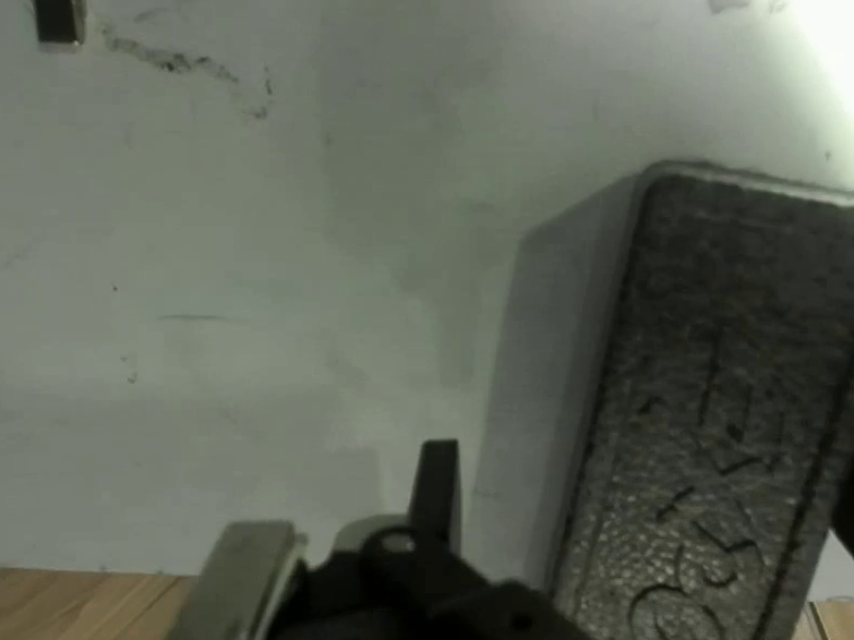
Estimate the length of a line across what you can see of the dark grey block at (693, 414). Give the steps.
Real size ≈ 4.9 cm
Opposite edges: (595, 389), (851, 455)
Size in the image = sqrt((851 - 595)^2 + (455 - 389)^2) = 264 px
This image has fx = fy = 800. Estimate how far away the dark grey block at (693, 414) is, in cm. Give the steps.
Distance from the camera = focal length * real size / size in the image = 800 * 4.9 / 264 = 14.8 cm
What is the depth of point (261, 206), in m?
0.183
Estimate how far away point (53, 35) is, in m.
0.179
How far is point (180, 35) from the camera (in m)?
0.175
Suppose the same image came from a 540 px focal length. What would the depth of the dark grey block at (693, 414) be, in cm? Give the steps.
Distance from the camera = focal length * real size / size in the image = 540 * 4.9 / 264 = 10.0 cm
